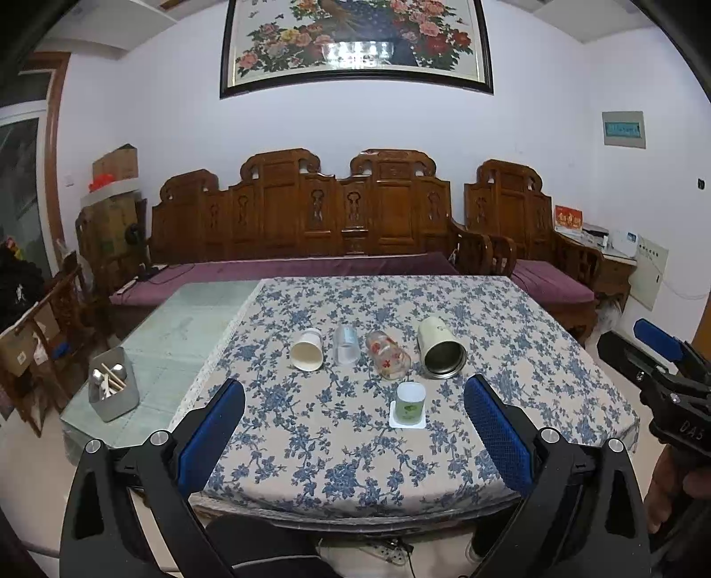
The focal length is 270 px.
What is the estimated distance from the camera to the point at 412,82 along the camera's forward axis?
1277 millimetres

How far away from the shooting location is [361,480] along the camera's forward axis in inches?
13.17

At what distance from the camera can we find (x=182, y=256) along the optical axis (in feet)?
5.435

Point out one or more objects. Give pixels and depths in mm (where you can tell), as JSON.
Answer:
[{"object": "cream steel tumbler", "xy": [440, 349], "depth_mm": 541}, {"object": "clear plastic cup", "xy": [345, 345]}, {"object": "small green cup", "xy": [410, 403], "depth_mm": 401}, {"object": "flowered glass", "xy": [388, 356]}, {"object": "paper cup", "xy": [307, 350], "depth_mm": 544}, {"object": "table", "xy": [556, 365], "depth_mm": 519}]

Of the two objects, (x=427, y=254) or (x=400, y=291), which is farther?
(x=427, y=254)

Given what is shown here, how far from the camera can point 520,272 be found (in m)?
1.290

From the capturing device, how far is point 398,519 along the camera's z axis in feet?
1.045

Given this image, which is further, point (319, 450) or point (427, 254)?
point (427, 254)

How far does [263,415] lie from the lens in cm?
43.9

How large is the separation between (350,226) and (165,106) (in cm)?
177.1

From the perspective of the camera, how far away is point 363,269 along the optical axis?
1.406m

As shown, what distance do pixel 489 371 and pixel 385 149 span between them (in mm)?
1438

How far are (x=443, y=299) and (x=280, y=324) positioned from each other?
0.504m

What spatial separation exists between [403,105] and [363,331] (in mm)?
1480

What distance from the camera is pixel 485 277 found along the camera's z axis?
1001mm

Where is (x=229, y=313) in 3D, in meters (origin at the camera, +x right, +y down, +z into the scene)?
(-0.390, 0.034, 0.785)

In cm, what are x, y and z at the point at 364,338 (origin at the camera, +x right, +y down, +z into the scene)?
(2.2, 8.8, 66.1)

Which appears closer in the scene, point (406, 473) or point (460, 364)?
point (406, 473)
